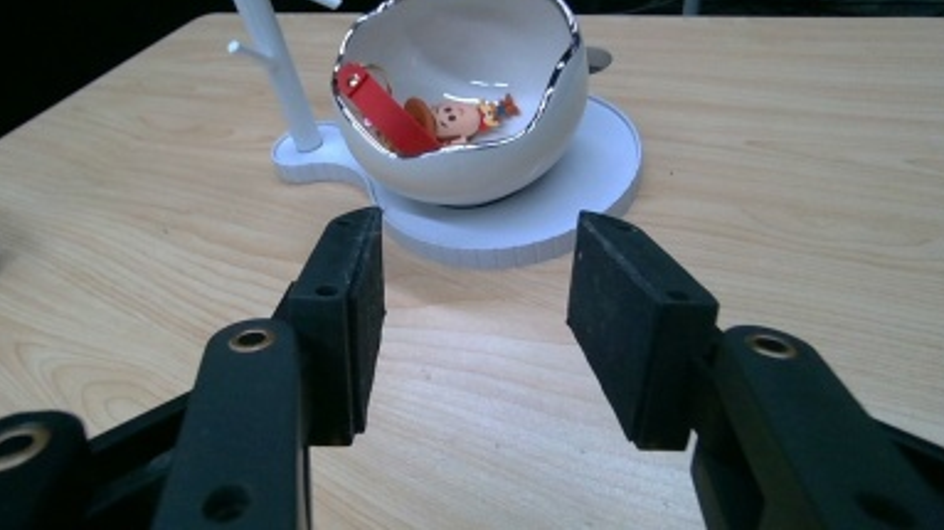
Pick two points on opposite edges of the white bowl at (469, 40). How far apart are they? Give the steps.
Actual size ~ 12.4 cm
Opposite edges: (336, 115), (585, 67)
Size in pixels = sqrt((585 - 336)**2 + (115 - 67)**2) = 254 px
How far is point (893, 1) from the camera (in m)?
1.590
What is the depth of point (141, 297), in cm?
32.9
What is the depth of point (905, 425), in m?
0.192
